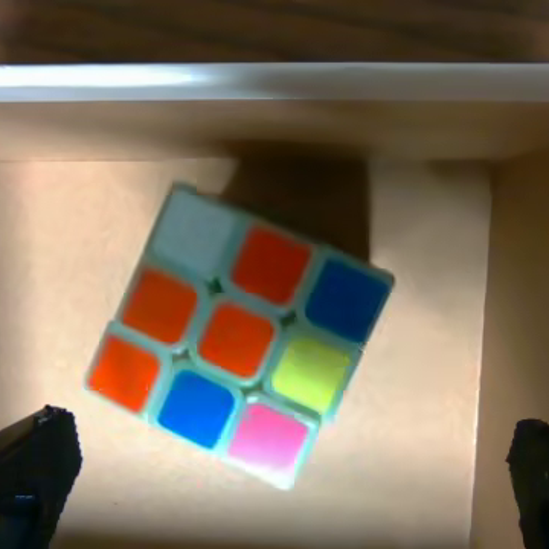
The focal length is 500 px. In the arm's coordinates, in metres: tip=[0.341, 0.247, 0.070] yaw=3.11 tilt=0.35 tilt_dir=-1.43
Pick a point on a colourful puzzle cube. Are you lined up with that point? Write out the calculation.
Colourful puzzle cube: pixel (238, 336)
Spot straight below the gripper: (295, 414)
Gap right in the picture ≈ -0.014 m
Gap up in the picture ≈ 0.019 m
Picture right, in the arm's axes = (cos(yaw), sin(yaw)) = (cos(3.11), sin(3.11)) = (-1.000, 0.032)
Picture up, in the arm's axes = (-sin(yaw), cos(yaw)) = (-0.032, -1.000)
Move = gap right × picture right + gap up × picture up = -0.014 × (-1.000, 0.032) + 0.019 × (-0.032, -1.000) = (0.013, -0.019) m
Target = tip + move = (0.341, 0.247) + (0.013, -0.019) = (0.354, 0.228) m
Length of the move = √(0.013² + (-0.019)²) = 0.023 m
Lined up (within 0.02 m)? 0.023 ≥ 0.02, so no
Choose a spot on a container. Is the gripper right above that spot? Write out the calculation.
Container: pixel (263, 80)
Spot straight below the gripper: (295, 414)
Gap right in the picture ≈ -0.003 m
Gap up in the picture ≈ 0.065 m
Picture right, in the arm's axes = (cos(yaw), sin(yaw)) = (cos(3.11), sin(3.11)) = (-1.000, 0.032)
Picture up, in the arm's axes = (-sin(yaw), cos(yaw)) = (-0.032, -1.000)
Move = gap right × picture right + gap up × picture up = -0.003 × (-1.000, 0.032) + 0.065 × (-0.032, -1.000) = (0.001, -0.065) m
Target = tip + move = (0.341, 0.247) + (0.001, -0.065) = (0.342, 0.182) m
Length of the move = √(0.001² + (-0.065)²) = 0.065 m
Lined up (within 0.02 m)? 0.065 ≥ 0.02, so no
